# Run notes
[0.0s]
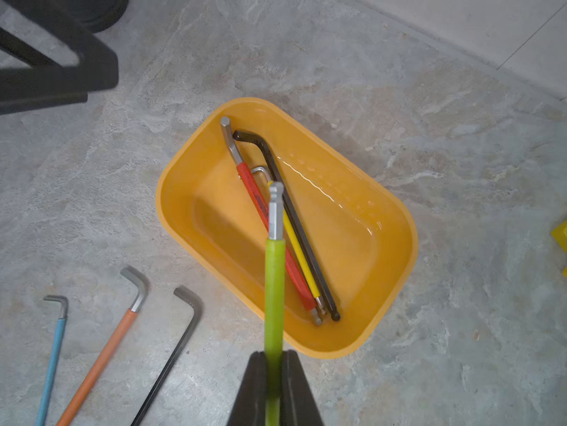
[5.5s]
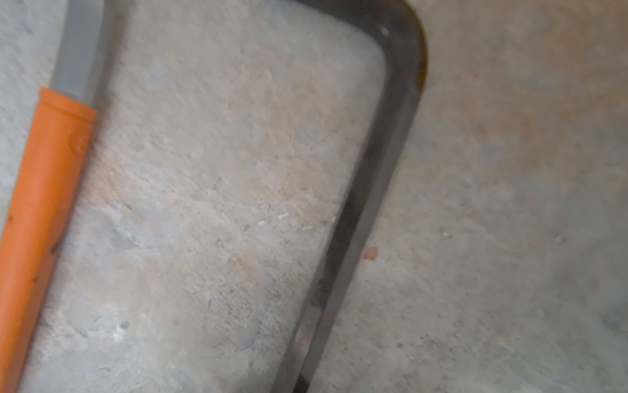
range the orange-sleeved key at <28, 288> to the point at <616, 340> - 15.0 centimeters
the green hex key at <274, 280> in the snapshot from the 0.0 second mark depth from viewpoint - 9.1 centimeters
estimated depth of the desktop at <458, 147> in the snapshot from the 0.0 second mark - 33.2 centimeters
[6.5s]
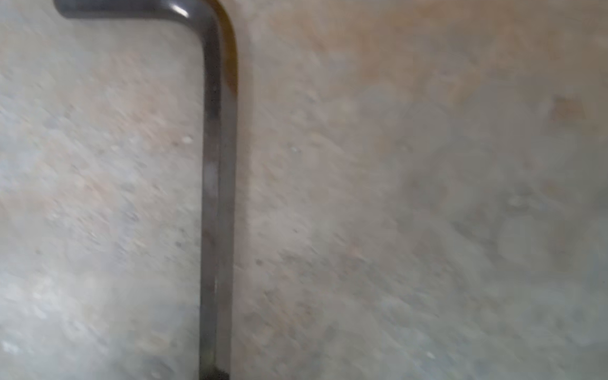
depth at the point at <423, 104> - 10.2 centimeters
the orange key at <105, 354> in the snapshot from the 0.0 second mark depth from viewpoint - 25.9 centimeters
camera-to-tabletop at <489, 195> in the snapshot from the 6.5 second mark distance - 11.0 centimeters
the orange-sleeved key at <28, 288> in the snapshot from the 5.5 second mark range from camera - 7.6 centimeters
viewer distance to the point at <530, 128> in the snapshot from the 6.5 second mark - 11.0 centimeters
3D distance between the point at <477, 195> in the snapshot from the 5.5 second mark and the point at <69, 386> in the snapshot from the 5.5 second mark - 11.8 centimeters
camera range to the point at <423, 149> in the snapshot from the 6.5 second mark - 10.4 centimeters
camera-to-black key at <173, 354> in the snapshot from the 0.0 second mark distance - 26.3 centimeters
